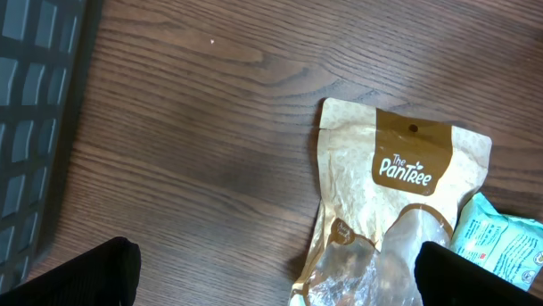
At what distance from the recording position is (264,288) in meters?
0.277

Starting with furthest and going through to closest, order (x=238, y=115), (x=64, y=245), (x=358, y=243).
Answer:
(x=64, y=245) → (x=238, y=115) → (x=358, y=243)

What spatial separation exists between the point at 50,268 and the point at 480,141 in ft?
1.352

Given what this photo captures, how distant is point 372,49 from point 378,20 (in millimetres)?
23

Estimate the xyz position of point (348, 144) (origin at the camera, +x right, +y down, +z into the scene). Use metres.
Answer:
(0.059, -0.007, 0.224)

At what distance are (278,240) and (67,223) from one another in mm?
198

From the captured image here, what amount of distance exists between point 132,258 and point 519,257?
11.73 inches

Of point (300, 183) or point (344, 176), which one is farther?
point (300, 183)

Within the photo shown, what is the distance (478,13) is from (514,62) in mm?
53

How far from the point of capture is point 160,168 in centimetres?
26.0

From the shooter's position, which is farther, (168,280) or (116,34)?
(168,280)

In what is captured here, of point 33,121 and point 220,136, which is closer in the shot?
point 33,121

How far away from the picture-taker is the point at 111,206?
0.266 m

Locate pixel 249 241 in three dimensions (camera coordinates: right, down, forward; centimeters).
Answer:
(-2.1, 8.2, 26.9)

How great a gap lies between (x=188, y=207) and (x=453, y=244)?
237 mm

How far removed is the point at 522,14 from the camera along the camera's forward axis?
0.237 meters

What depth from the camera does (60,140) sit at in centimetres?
23.4

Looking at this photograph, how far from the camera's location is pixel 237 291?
0.277 metres

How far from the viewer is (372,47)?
0.794ft

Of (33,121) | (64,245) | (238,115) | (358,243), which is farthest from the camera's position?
(64,245)

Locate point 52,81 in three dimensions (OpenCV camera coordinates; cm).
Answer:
(-14.6, -4.8, 19.2)

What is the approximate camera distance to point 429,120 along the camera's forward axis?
24.5 cm

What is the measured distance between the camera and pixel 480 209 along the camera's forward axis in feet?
0.788
